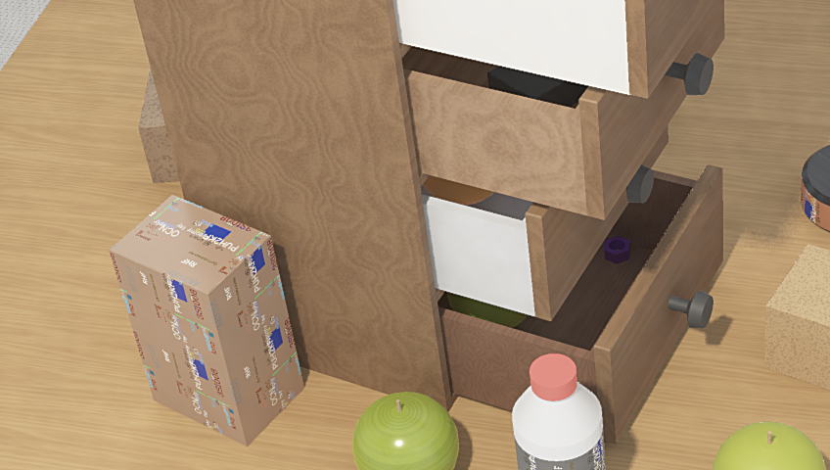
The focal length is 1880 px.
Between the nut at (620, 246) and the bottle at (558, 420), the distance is 0.9 feet.
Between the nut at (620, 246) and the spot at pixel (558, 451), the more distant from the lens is the nut at (620, 246).
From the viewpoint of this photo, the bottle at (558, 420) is 4.0 feet away.
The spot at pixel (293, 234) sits 4.4 feet from the camera.
